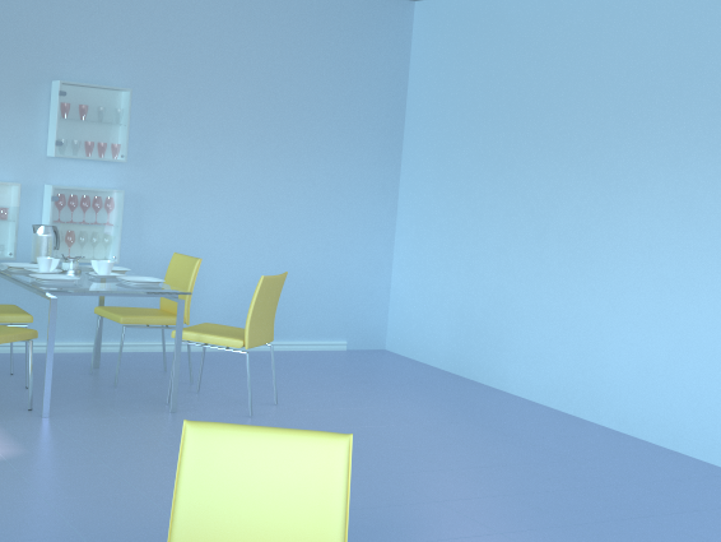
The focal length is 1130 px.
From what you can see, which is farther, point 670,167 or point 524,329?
point 524,329

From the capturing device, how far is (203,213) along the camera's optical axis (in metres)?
7.31

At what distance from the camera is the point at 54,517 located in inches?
150

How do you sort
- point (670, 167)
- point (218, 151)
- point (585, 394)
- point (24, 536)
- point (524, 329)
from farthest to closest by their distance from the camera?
point (218, 151) → point (524, 329) → point (585, 394) → point (670, 167) → point (24, 536)

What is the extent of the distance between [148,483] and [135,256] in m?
3.02

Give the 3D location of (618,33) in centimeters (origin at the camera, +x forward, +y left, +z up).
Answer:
(620, -142, 131)

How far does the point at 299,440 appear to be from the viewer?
229cm

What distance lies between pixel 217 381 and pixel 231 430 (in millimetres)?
4171

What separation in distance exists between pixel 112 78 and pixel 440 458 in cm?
329

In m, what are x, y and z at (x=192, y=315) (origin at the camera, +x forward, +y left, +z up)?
(7.36, 1.09, -0.29)

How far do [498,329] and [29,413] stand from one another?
2.97 meters

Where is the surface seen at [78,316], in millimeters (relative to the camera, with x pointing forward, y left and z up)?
(6956, 1742, -282)

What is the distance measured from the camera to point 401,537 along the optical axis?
12.9ft

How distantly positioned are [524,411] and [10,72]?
140 inches

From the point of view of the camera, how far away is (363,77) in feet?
25.7

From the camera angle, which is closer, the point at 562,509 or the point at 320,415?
the point at 562,509

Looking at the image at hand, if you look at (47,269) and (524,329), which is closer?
(47,269)

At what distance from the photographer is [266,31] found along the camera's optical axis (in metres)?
7.40

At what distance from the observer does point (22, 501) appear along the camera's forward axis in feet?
12.9

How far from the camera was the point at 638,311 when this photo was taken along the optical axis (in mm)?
5916

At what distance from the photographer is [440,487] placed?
4.60 m

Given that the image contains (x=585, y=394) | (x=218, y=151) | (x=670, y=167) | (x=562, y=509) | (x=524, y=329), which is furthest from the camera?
(x=218, y=151)

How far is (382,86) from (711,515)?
425 centimetres
